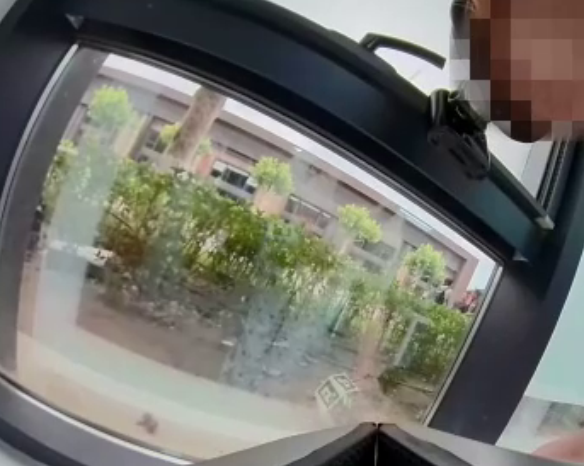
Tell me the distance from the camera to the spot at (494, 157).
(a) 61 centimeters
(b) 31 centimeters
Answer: b
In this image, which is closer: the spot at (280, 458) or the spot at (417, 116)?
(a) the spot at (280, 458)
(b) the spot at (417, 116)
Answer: a
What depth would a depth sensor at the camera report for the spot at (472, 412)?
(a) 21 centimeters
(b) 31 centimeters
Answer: b
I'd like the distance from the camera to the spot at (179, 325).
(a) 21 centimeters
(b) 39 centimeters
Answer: b
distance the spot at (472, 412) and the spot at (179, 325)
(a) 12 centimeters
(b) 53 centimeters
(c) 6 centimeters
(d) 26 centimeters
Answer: b
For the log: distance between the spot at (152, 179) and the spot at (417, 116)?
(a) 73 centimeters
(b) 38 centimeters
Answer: b
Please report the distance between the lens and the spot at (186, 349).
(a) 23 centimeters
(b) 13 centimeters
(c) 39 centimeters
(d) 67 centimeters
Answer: c
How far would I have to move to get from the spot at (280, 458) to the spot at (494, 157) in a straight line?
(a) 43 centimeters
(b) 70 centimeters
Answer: a
